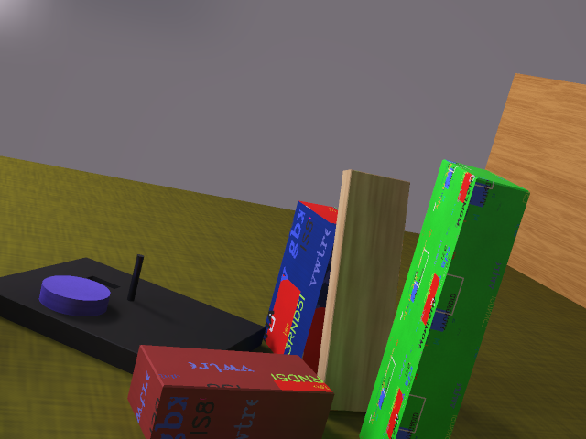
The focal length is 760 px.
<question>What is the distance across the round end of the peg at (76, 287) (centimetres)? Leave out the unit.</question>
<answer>4.3</answer>
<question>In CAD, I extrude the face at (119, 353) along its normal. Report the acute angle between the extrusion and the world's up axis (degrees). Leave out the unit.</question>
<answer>90</answer>
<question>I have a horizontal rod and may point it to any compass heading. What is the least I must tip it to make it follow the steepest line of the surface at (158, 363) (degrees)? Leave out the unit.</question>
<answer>1</answer>
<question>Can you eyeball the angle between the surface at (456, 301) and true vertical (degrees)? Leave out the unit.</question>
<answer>0</answer>
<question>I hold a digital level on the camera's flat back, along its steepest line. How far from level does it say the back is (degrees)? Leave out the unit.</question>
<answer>79</answer>
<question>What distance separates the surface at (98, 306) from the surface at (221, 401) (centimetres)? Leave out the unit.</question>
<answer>13.5</answer>
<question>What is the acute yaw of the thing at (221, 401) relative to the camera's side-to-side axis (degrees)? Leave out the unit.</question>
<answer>25</answer>
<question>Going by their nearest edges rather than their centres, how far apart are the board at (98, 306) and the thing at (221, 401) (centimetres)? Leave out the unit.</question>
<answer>0.7</answer>
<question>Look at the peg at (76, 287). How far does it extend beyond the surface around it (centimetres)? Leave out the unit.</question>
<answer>1.1</answer>
